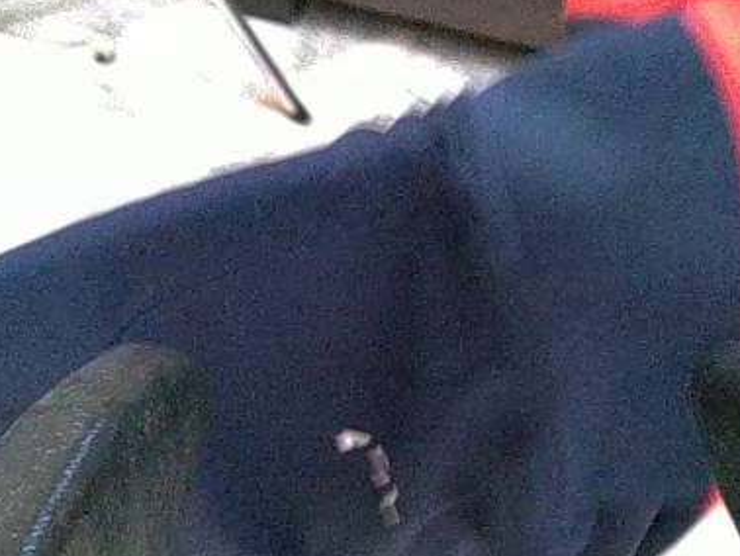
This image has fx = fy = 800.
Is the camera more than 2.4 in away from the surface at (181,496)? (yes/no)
yes

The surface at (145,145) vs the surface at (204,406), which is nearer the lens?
That would be the surface at (204,406).

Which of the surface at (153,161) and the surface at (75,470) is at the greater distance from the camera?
The surface at (153,161) is the farther one.

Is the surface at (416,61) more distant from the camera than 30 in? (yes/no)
yes

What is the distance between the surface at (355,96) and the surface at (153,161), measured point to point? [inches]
The distance is about 12.1 in.

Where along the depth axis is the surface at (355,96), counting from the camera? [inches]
Roughly 47.3 in from the viewpoint.

